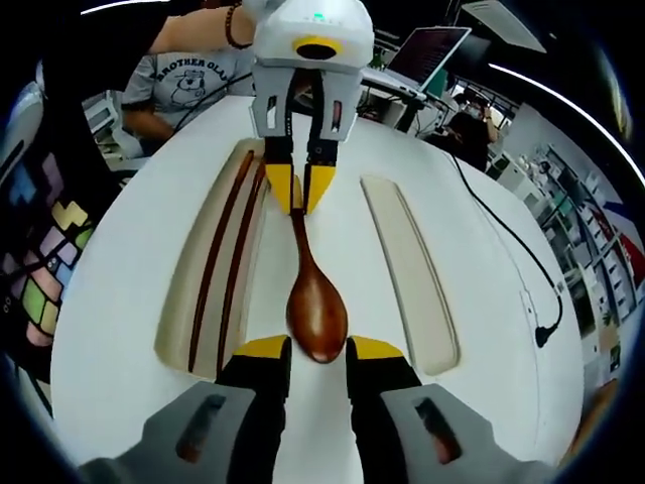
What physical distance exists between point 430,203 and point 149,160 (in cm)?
39.3

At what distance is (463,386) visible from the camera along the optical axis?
0.12 m

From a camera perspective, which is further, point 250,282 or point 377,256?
point 377,256

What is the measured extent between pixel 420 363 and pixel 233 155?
0.913ft

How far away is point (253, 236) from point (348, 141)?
25.2cm

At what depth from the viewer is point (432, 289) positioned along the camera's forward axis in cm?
17.9

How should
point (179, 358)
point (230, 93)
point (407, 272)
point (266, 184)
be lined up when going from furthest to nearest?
point (230, 93)
point (266, 184)
point (407, 272)
point (179, 358)

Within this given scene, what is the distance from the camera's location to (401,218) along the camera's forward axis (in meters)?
0.23

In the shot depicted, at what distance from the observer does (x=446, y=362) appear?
13.5 centimetres

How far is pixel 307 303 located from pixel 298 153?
0.20m

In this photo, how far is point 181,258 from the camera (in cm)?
13.5

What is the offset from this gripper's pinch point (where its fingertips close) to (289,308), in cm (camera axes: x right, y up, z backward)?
(-3.2, 1.1, -0.8)

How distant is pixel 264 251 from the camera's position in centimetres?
16.1

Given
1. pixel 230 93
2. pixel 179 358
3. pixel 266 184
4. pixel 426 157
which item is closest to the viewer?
pixel 179 358

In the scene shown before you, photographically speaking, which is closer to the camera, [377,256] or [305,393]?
[305,393]

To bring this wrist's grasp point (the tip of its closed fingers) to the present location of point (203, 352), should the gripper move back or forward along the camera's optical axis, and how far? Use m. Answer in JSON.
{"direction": "back", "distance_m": 0.025}

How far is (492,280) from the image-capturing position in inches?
8.41

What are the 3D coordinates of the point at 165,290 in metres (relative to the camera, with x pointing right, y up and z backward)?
(-0.109, -0.035, -0.117)

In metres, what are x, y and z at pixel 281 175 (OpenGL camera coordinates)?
(-0.031, 0.053, -0.162)

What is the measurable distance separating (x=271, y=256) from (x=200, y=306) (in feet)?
0.22

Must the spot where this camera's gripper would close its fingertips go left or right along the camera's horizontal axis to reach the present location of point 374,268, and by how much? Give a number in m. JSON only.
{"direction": "right", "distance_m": 0.035}

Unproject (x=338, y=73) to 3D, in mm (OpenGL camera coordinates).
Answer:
(14, 129, -125)

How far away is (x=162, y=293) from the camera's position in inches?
4.54

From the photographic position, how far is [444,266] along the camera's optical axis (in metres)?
0.20

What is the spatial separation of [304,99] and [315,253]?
13.87 inches

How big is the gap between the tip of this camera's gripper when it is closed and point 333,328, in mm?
3

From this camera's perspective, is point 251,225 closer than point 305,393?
No
